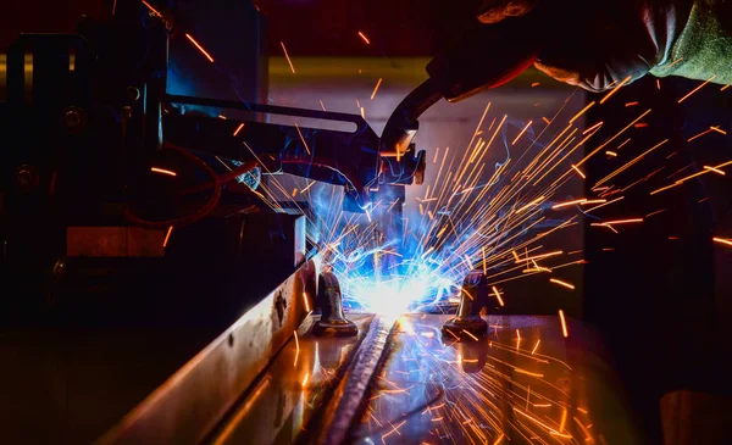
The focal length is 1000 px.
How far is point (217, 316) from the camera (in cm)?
125.6
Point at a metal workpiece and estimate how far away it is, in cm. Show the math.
Pixel: (469, 310)
Edge pixels: (459, 339), (481, 271)
Size in the image = sqrt((481 - 459)**2 + (339 - 271)**2) = 71 px
True size ~ 9.5 cm
Depth = focal length * true size / size in the image = 1000 * 9.5 / 71 = 133.8 cm
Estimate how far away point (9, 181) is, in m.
1.224
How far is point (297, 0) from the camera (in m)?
1.636
